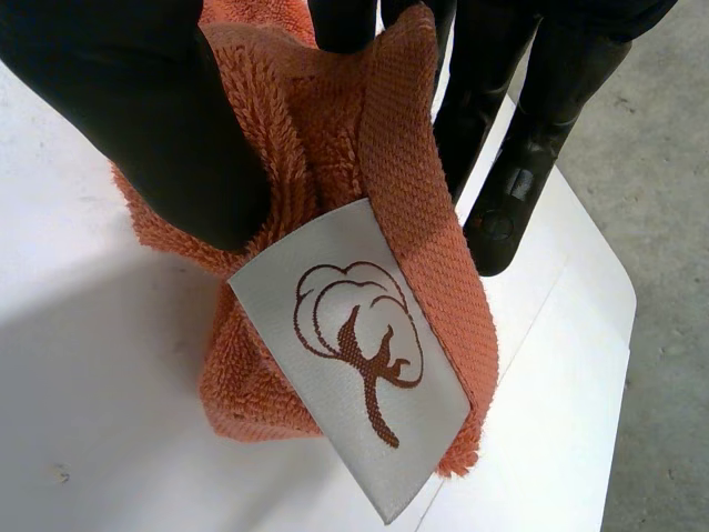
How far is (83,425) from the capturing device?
14.4 cm

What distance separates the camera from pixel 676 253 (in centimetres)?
58.2

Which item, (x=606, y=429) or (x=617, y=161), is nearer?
(x=606, y=429)

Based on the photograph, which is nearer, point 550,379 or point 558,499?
point 558,499

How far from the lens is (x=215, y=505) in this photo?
15.9 cm

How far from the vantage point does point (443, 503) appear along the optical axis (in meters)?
0.227

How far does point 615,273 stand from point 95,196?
1.988 feet

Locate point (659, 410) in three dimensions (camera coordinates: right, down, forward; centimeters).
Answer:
(47.2, 22.3, 67.4)

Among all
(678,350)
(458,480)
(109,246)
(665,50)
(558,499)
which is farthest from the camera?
(678,350)

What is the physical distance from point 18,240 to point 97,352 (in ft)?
0.161

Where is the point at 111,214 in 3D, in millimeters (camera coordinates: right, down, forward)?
(-101, -21, 180)

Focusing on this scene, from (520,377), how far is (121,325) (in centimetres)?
26.9

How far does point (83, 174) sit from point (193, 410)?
10.7 centimetres

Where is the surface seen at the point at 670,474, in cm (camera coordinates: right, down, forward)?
(50.8, 33.5, 70.2)

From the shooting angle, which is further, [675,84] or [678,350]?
[678,350]

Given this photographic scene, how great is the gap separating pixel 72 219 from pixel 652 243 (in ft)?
2.194

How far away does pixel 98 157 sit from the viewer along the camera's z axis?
0.614 ft

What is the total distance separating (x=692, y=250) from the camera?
0.570 meters

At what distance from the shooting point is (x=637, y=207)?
1.924 feet

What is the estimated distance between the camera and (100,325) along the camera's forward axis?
159mm

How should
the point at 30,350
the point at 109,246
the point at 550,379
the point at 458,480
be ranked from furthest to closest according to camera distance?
the point at 550,379
the point at 458,480
the point at 109,246
the point at 30,350

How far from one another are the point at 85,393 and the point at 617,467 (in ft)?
2.851

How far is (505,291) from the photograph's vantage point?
0.359m
